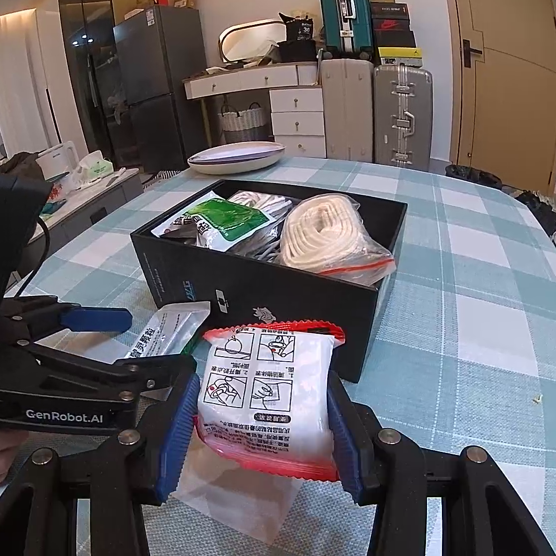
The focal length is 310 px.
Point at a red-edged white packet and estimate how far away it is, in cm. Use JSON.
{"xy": [261, 405], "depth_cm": 10.1}
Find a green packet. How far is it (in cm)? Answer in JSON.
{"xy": [222, 222], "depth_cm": 20.8}
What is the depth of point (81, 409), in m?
0.107
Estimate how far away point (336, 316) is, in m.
0.156
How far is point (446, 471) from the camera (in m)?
0.064
